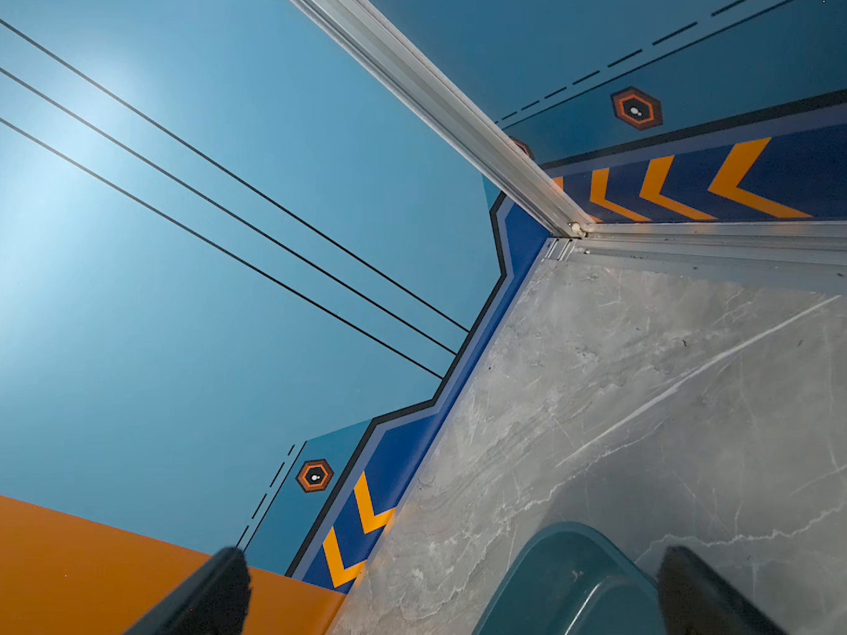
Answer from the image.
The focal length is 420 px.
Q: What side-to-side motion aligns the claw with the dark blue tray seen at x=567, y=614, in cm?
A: Right 8.3 cm
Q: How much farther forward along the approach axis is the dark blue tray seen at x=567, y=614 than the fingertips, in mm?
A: 116 mm
